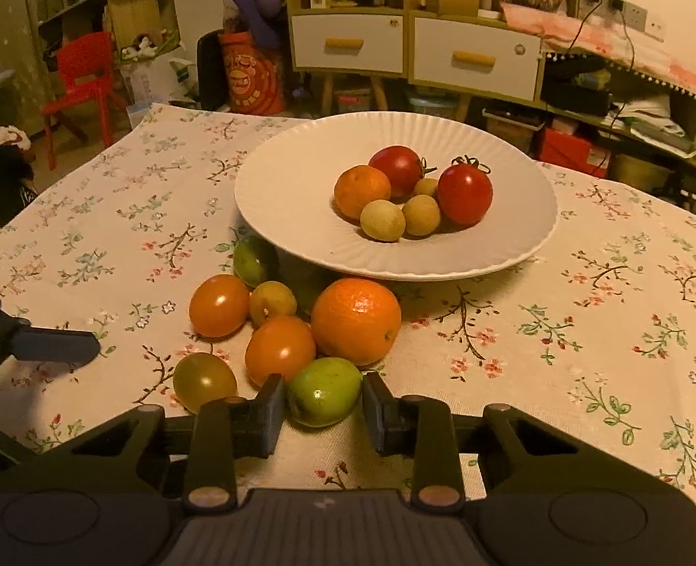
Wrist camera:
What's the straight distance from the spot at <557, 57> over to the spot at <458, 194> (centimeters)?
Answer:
They're about 94.5 centimeters apart.
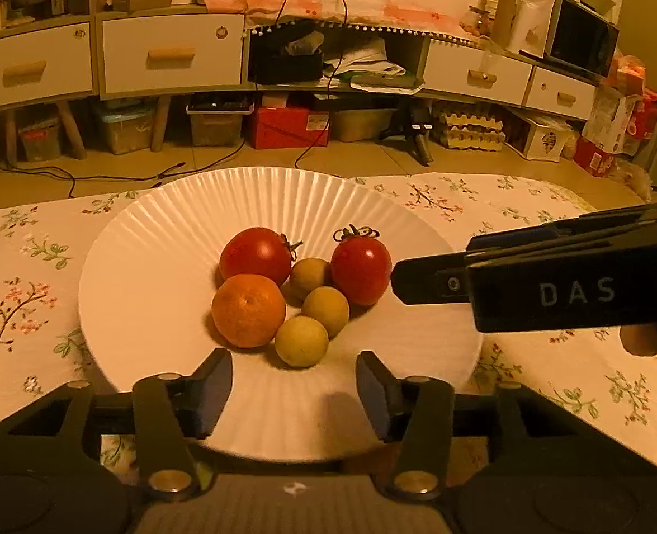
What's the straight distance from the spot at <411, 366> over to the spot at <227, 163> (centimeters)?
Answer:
They're about 97.4 centimeters apart.
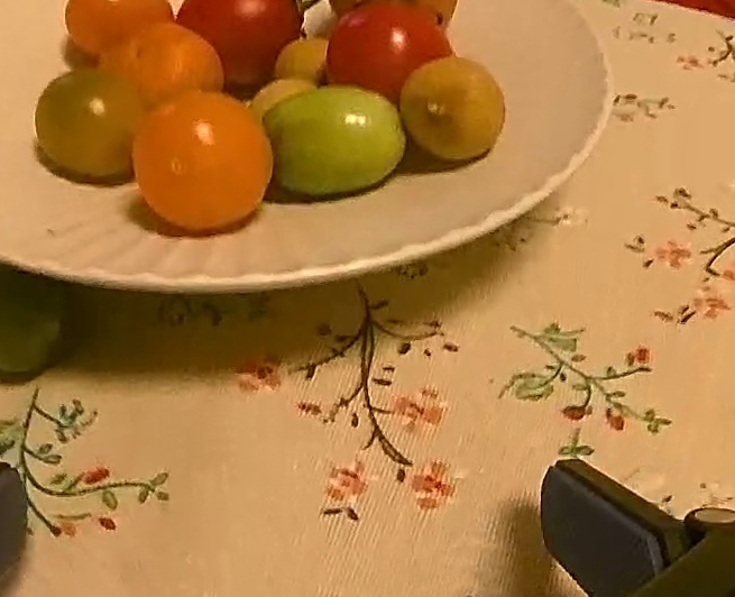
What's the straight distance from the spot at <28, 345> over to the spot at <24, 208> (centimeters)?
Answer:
They're about 3.3 centimeters apart.
